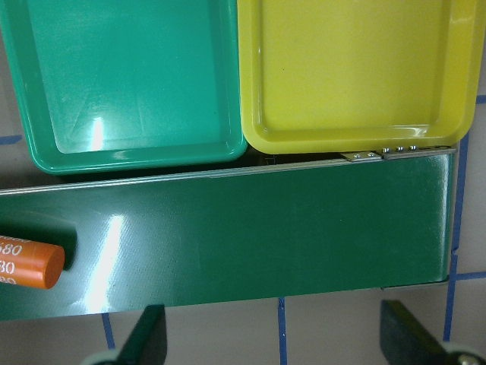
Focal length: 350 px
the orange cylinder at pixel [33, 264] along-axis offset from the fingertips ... 190 mm
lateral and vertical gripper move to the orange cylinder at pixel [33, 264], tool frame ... 226 mm left, 46 mm down
